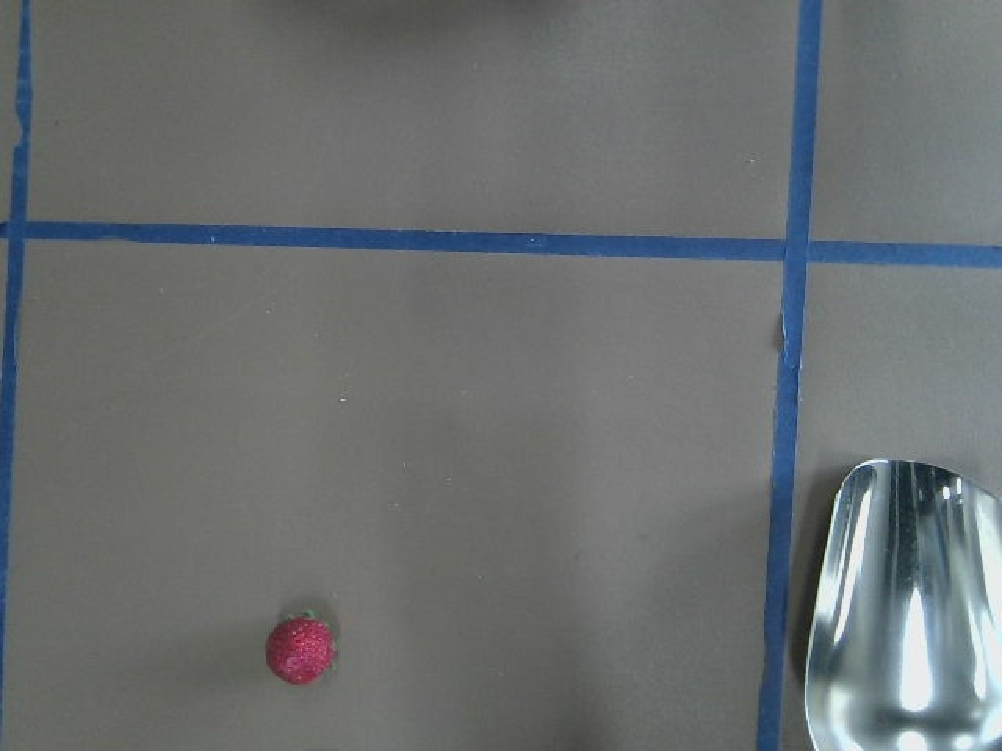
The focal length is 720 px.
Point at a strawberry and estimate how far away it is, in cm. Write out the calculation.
Pixel: (301, 650)
Opposite edges: (280, 623), (320, 675)
Apparent size = √((320 - 280)² + (675 - 623)²) = 66 px
Physical size ≈ 3.2 cm
Distance = focal length · physical size / apparent size = 720 · 3.2 / 66 = 34.9 cm
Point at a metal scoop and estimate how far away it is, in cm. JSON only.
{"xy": [905, 629], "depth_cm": 31.5}
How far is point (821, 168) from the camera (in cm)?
33.7
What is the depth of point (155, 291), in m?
0.379
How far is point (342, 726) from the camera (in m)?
0.367
